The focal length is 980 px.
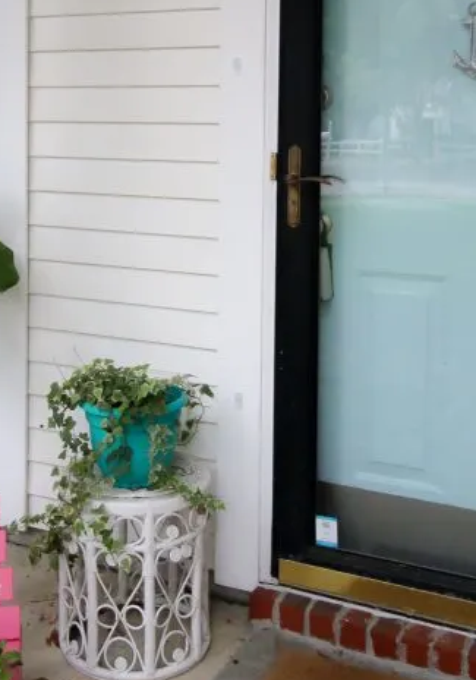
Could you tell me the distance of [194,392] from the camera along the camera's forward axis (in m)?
2.72

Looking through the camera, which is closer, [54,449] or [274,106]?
[274,106]

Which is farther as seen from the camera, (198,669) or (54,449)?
(54,449)

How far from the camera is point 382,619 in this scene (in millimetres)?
2590

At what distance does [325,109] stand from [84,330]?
1006 millimetres

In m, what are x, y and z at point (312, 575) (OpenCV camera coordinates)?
(0.20, 0.62, 2.69)

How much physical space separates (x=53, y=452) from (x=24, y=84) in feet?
3.74

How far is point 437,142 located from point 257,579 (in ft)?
4.20

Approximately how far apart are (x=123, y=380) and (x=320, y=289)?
0.57 metres

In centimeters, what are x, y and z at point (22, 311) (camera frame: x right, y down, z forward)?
(-68, -9, 306)

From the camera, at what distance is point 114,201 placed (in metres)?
2.86

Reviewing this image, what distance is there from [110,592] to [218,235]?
1.00 metres

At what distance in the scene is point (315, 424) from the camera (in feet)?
8.82

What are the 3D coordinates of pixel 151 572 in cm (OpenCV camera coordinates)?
(-21, 55, 242)

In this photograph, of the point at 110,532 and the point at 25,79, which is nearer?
the point at 110,532

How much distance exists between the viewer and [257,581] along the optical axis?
2784 millimetres

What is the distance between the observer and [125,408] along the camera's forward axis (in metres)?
2.45

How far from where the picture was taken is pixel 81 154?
289 cm

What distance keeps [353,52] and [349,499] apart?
1.20 meters

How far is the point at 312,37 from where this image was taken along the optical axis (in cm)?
248

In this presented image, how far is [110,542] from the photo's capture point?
2371 millimetres
